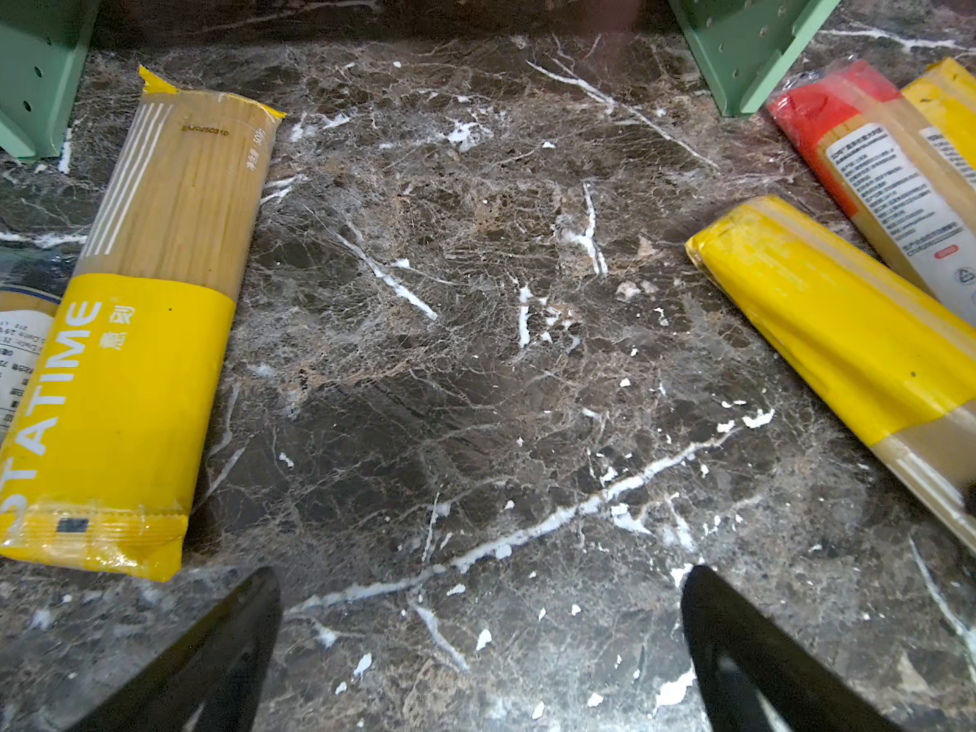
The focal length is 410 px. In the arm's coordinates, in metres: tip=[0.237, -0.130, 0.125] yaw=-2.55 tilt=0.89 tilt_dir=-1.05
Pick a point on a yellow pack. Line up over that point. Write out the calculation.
Yellow pack: pixel (113, 380)
Spot straight below the gripper: (453, 569)
Error right in the picture ≈ -0.160 m
Error up in the picture ≈ 0.076 m
Picture right, in the arm's axes = (cos(yaw), sin(yaw)) = (cos(-2.55), sin(-2.55)) = (-0.830, -0.558)
Picture up, in the arm's axes = (-sin(yaw), cos(yaw)) = (0.558, -0.830)
Move = error right * picture right + error up * picture up = -0.160 * (-0.830, -0.558) + 0.076 * (0.558, -0.830) = (0.175, 0.026) m
New position = tip + move = (0.237, -0.130) + (0.175, 0.026) = (0.412, -0.104) m
Length of the move = sqrt(0.175^2 + 0.026^2) = 0.177 m
Lined up before the move (within 0.02 m)? 0.177 >= 0.02, so no
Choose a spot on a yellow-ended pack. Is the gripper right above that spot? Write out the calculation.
Yellow-ended pack: pixel (842, 330)
Spot straight below the gripper: (453, 569)
Error right in the picture ≈ 0.212 m
Error up in the picture ≈ 0.111 m
Picture right, in the arm's axes = (cos(yaw), sin(yaw)) = (cos(-2.55), sin(-2.55)) = (-0.830, -0.558)
Picture up, in the arm's axes = (-sin(yaw), cos(yaw)) = (0.558, -0.830)
Move = error right * picture right + error up * picture up = 0.212 * (-0.830, -0.558) + 0.111 * (0.558, -0.830) = (-0.114, -0.210) m
New position = tip + move = (0.237, -0.130) + (-0.114, -0.210) = (0.123, -0.340) m
Length of the move = sqrt((-0.114)^2 + (-0.210)^2) = 0.239 m
Lined up (within 0.02 m)? 0.239 >= 0.02, so no
